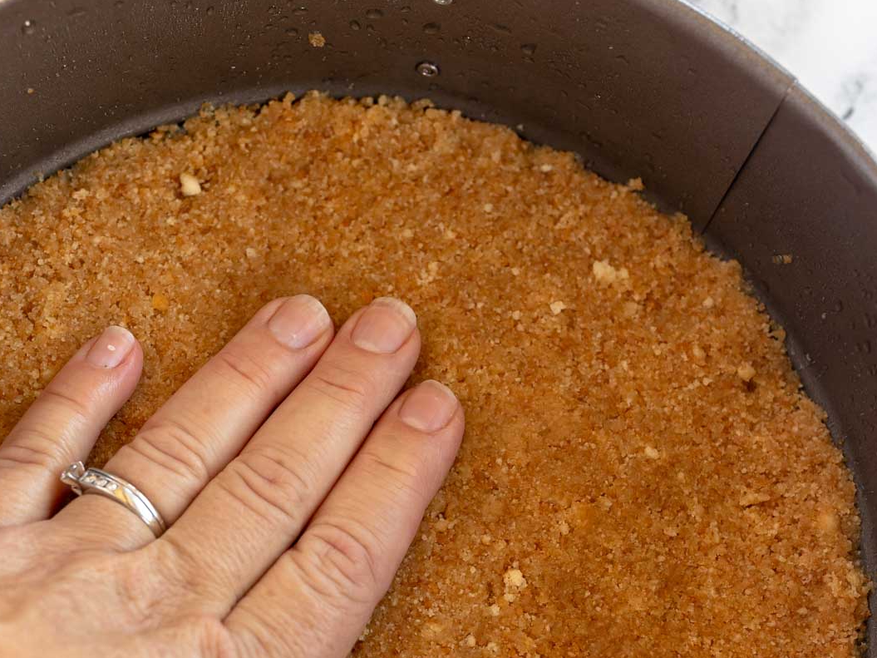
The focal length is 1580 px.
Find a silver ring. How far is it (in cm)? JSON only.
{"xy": [113, 492], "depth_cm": 28.5}
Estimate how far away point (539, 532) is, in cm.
29.6
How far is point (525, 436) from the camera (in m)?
0.302
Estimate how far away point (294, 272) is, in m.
0.313
